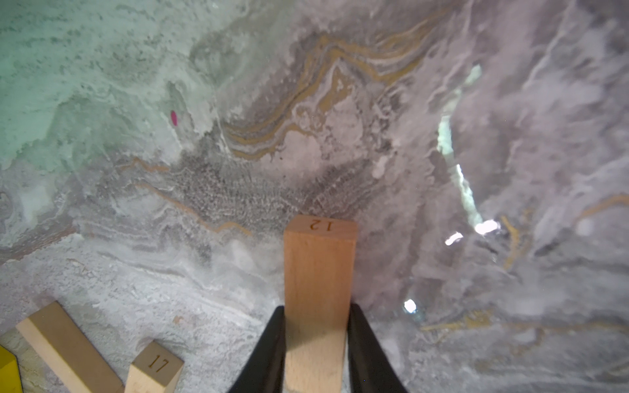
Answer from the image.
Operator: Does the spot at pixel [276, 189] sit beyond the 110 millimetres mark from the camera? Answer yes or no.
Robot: No
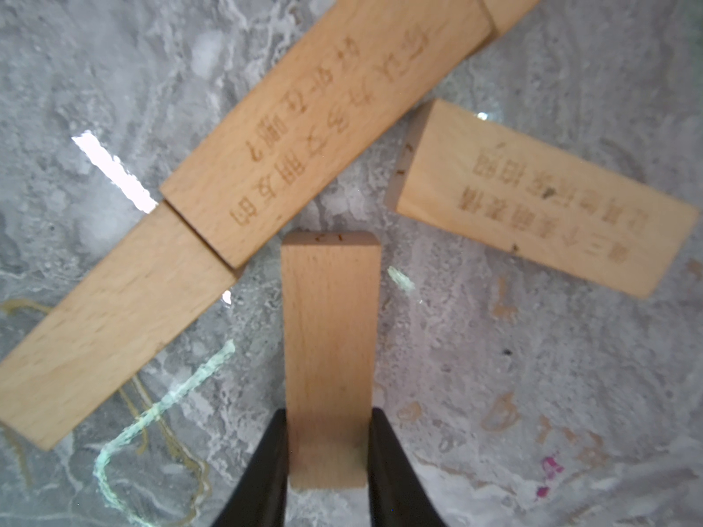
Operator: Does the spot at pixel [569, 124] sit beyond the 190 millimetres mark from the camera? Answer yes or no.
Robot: No
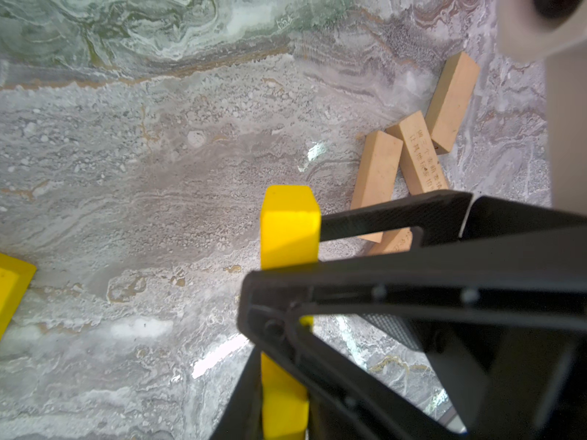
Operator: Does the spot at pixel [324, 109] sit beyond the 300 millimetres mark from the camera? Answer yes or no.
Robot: No
